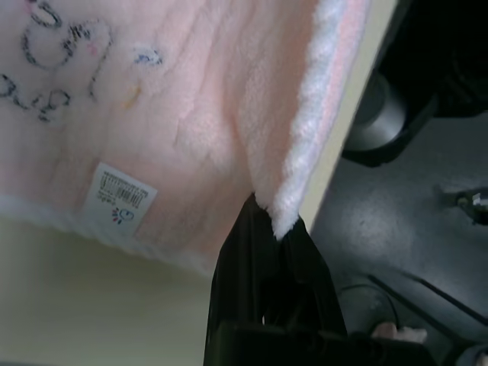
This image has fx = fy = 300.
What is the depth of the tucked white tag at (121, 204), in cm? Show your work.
Real size ≈ 3.1 cm
Edge pixels: (90, 188), (143, 215)
Size in pixels = √((143 − 90)² + (215 − 188)²) = 59 px
Depth = focal length × real size / size in pixels = 300 × 3.1 / 59 = 15.8 cm
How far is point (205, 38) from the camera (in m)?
0.152
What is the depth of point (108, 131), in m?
0.153
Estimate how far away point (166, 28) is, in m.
0.148
